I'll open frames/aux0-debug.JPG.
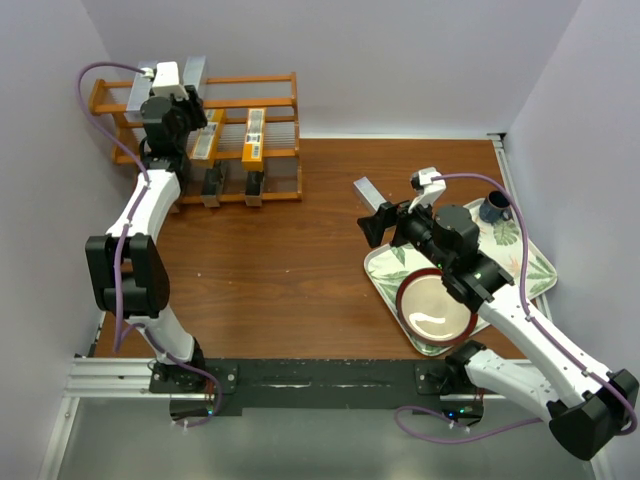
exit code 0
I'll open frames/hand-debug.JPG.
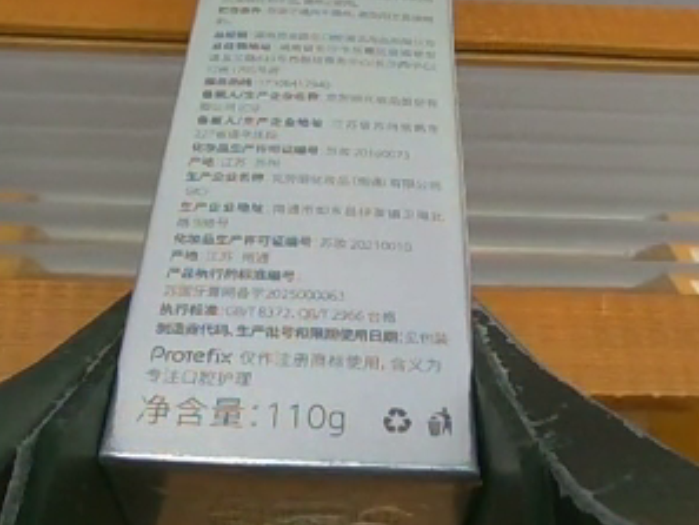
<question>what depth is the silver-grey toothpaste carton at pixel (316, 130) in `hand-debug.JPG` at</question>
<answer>Around 13.4cm.</answer>
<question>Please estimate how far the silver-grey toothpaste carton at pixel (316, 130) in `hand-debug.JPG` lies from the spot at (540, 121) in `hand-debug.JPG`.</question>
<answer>Around 8.0cm.</answer>
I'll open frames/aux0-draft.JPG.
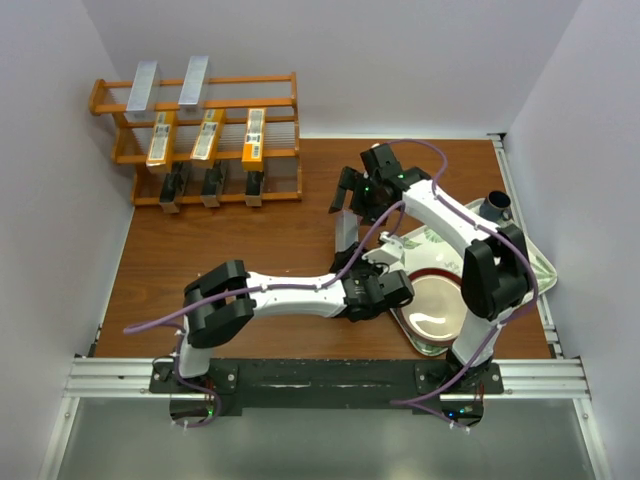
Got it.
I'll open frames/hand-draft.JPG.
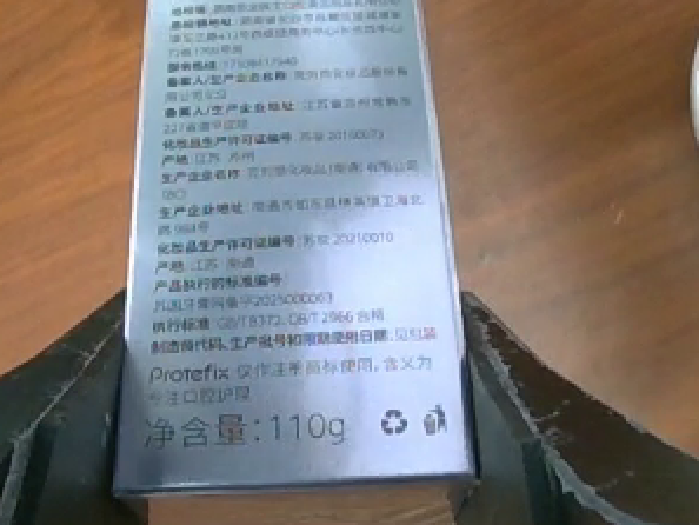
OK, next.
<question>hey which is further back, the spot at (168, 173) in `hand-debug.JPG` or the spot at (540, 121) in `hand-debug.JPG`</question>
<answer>The spot at (540, 121) in `hand-debug.JPG`.</answer>
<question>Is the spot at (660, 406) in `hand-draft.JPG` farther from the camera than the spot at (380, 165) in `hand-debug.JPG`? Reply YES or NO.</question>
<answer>YES.</answer>
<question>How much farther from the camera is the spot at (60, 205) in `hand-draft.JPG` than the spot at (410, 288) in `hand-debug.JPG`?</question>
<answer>21.7cm.</answer>
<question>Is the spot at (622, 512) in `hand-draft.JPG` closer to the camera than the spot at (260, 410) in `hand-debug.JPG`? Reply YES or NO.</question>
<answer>YES.</answer>
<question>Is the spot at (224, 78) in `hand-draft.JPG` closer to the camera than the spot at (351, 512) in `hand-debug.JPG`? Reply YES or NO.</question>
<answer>NO.</answer>
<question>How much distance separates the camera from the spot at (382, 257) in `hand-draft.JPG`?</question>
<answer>Around 12.2cm.</answer>
